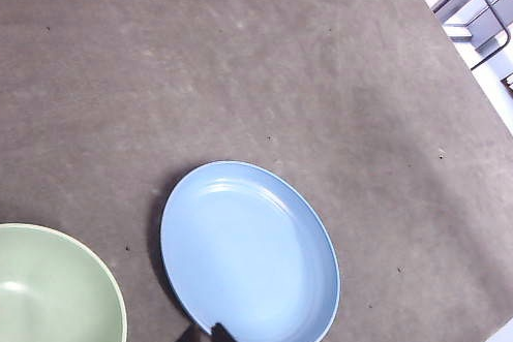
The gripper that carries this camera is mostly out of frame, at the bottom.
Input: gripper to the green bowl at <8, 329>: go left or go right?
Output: Left.
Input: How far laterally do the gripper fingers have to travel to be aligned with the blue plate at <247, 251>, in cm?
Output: 4.0 cm to the right.
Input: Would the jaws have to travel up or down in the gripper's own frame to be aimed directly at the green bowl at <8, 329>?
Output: Down.
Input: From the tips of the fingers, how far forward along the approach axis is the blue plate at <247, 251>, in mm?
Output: ~320 mm.
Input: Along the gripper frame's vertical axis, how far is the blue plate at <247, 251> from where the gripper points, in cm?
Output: 11.5 cm down.
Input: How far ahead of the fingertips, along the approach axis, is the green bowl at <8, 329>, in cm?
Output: ~19.3 cm.
